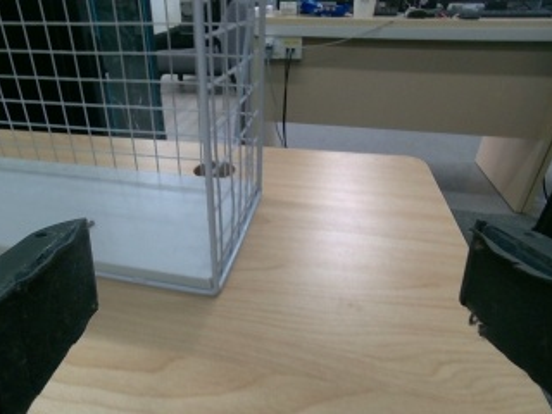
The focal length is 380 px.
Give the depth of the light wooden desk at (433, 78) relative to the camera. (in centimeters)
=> 153.6 centimeters
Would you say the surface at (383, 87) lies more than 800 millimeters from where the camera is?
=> yes
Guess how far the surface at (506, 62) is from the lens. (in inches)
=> 58.8 inches
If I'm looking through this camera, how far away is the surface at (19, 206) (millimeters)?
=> 329 millimeters
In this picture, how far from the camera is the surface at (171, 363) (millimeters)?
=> 209 millimeters
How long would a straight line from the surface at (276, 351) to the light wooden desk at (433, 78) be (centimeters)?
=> 157.1 centimeters
